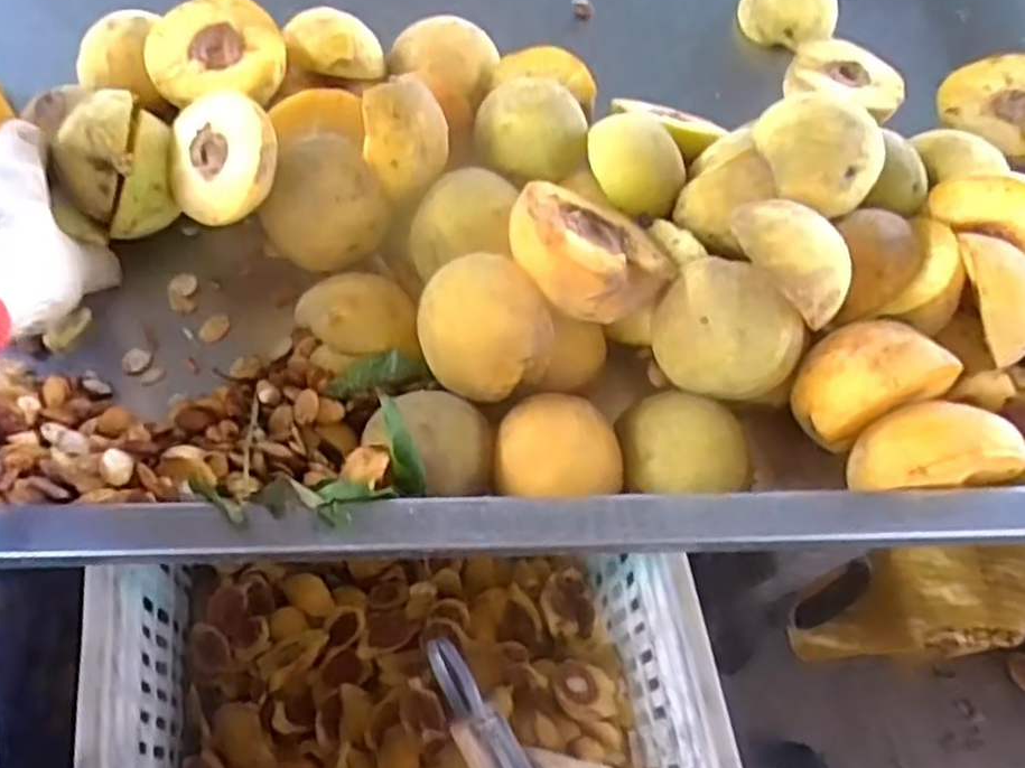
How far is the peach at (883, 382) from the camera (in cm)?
37.6
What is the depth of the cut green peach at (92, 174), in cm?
40.5
